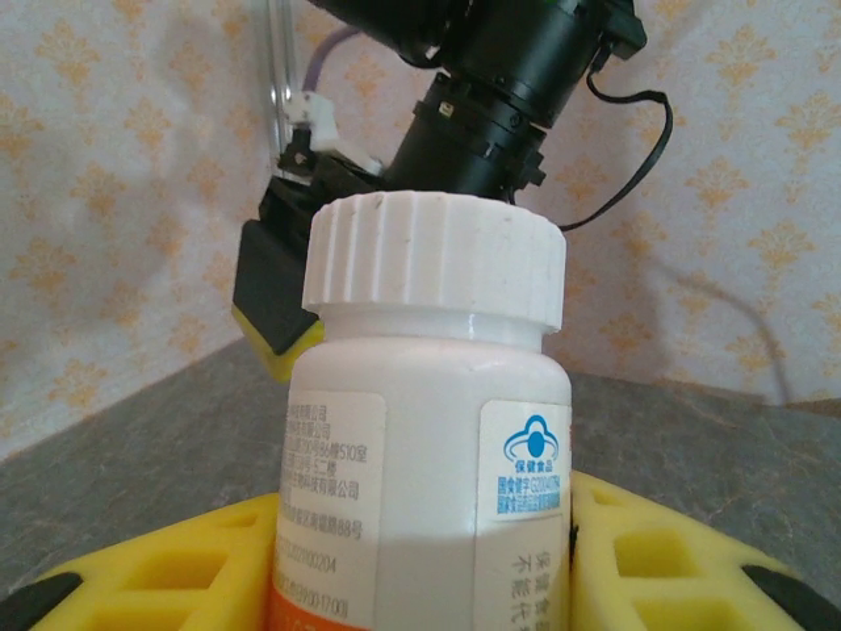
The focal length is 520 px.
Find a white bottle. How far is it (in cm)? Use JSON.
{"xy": [425, 515], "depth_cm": 5.9}
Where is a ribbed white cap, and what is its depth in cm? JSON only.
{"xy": [430, 250], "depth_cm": 6.6}
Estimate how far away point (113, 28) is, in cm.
51.0
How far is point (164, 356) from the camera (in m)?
0.621
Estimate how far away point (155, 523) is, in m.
0.390
